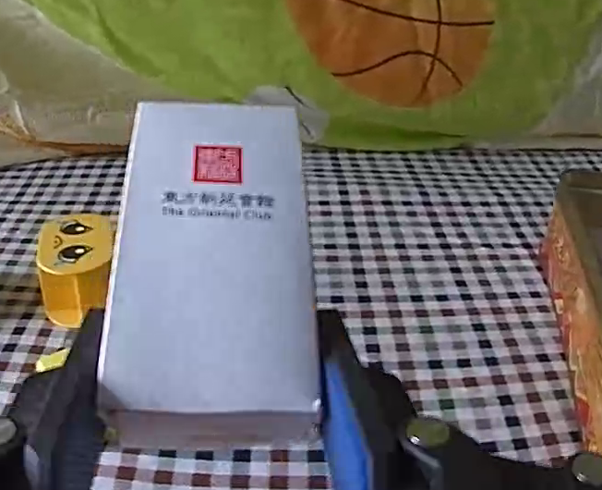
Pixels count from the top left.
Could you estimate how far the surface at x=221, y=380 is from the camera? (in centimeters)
9.8 centimeters.
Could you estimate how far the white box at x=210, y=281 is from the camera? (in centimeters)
10.9 centimeters.
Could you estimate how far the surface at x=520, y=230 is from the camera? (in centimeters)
35.1 centimeters.
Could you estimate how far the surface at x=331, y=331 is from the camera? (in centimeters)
11.0 centimeters.
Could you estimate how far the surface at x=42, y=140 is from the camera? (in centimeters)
38.8 centimeters.
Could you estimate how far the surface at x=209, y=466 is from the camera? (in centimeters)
19.7 centimeters.
